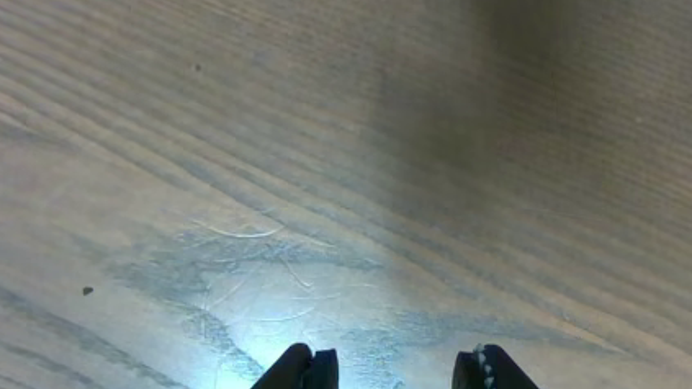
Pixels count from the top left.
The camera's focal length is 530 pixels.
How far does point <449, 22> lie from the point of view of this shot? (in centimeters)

about 22.8 centimeters

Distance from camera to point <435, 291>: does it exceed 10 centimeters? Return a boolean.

true

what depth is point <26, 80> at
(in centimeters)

about 24.0 centimeters

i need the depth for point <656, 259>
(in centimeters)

about 21.5 centimeters

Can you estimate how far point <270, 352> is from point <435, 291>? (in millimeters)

about 73 millimeters

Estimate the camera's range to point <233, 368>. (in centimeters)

about 22.7 centimeters

